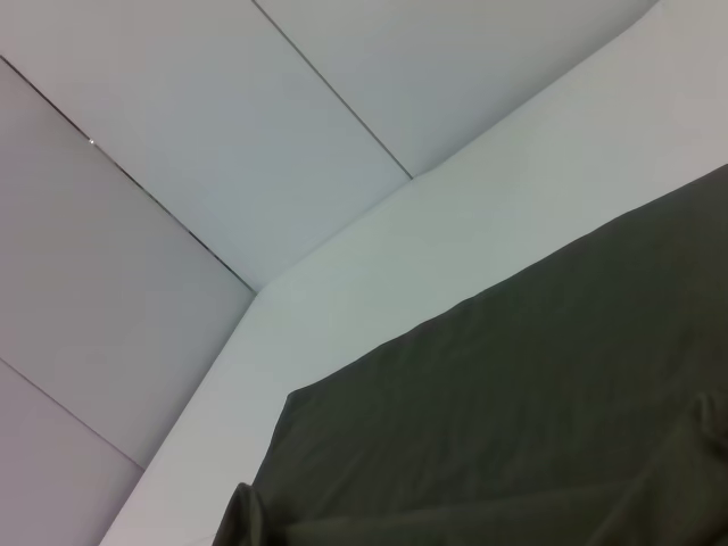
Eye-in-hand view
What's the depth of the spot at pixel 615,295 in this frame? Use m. 0.453
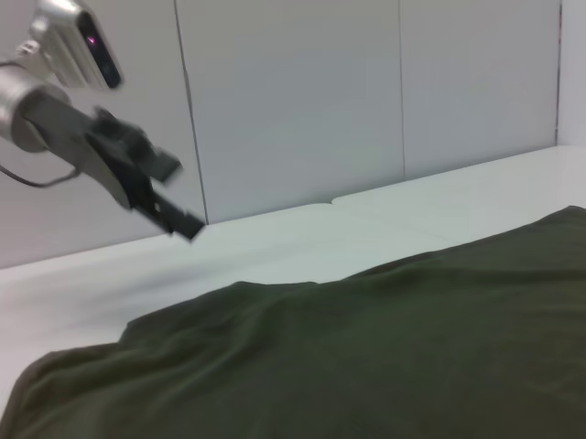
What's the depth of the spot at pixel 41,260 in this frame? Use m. 0.800
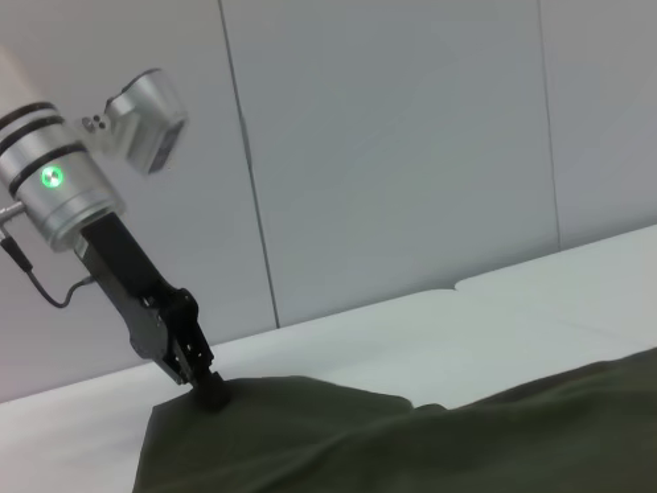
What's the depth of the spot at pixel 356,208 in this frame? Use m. 0.943
